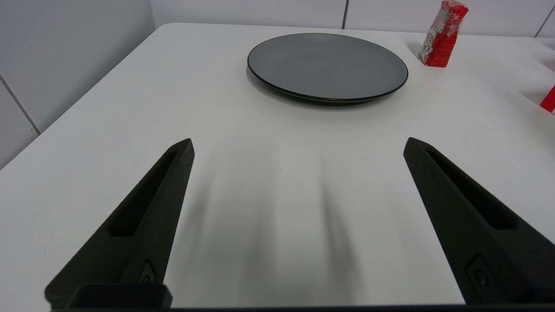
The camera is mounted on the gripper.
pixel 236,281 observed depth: 17.8 centimetres
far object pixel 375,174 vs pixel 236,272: pixel 375,174
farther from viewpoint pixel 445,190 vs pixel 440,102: pixel 440,102
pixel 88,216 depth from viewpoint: 21.1 centimetres
